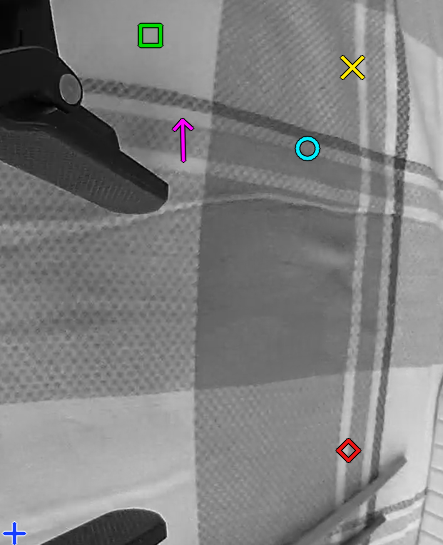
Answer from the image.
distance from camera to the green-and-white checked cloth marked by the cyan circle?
Approximately 6.6 in.
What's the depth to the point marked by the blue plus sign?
Approximately 4.5 in.
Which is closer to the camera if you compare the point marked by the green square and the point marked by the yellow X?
The point marked by the green square.
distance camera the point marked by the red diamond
Approximately 7.2 in.
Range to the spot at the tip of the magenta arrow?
Approximately 5.6 in.
